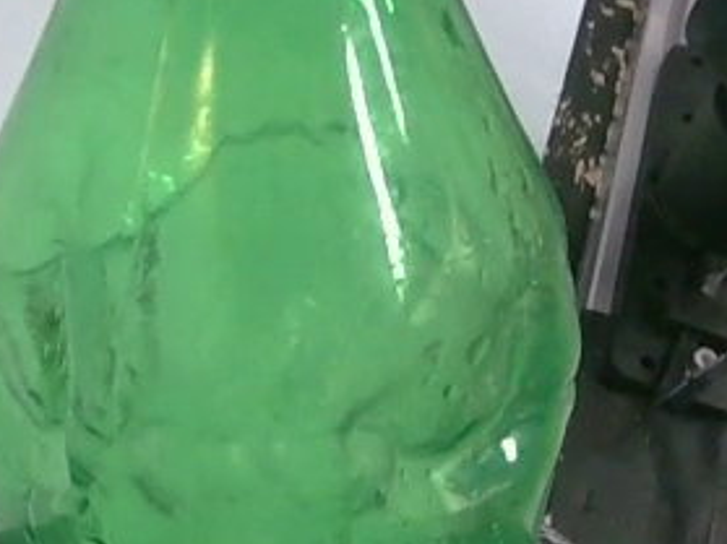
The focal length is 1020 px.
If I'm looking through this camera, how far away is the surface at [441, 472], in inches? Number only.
3.7
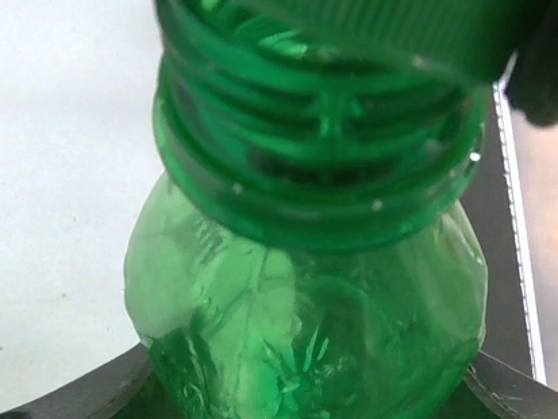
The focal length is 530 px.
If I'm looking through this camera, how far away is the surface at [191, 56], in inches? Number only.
2.5
